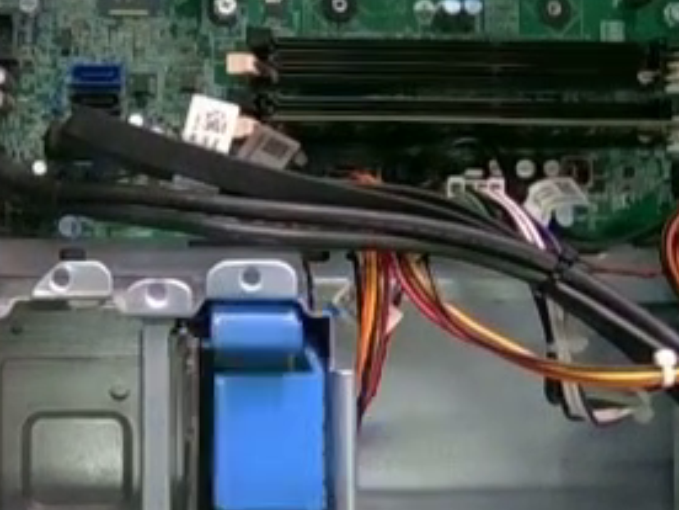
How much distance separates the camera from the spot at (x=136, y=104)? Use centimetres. About 32.4 centimetres.
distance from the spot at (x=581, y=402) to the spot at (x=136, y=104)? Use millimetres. Just about 171 millimetres.
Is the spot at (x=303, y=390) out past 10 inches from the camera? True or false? False.
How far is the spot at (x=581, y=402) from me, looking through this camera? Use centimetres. Estimated at 30.5 centimetres.
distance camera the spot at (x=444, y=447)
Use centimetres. 35.5 centimetres, roughly.
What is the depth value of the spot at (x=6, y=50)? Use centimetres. The depth is 31.4 centimetres.
